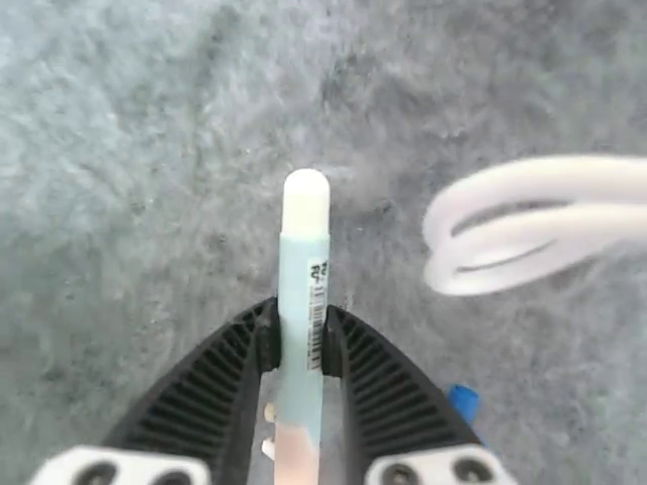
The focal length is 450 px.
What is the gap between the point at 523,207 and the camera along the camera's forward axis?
0.518 ft

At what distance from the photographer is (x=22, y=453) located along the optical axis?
0.162m

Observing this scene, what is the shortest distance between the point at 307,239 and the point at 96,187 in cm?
8.1

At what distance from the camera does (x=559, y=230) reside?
0.513 ft

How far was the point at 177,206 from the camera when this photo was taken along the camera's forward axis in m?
0.155

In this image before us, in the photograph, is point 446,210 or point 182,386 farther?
point 446,210

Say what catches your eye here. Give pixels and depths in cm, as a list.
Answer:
- grey table (121, 121): 15.1 cm

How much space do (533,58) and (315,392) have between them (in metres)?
0.128

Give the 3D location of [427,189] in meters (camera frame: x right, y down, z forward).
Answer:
(0.033, -0.019, 0.156)

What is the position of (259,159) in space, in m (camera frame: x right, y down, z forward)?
(-0.025, -0.028, 0.154)

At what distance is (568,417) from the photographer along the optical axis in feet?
0.550

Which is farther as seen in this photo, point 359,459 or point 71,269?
point 71,269

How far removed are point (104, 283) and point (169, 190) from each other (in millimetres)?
39

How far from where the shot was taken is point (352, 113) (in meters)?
0.153

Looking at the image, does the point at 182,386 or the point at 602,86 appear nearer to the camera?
the point at 182,386

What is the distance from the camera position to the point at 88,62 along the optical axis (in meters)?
0.149

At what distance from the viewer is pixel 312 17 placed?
149 millimetres

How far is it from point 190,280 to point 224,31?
83mm
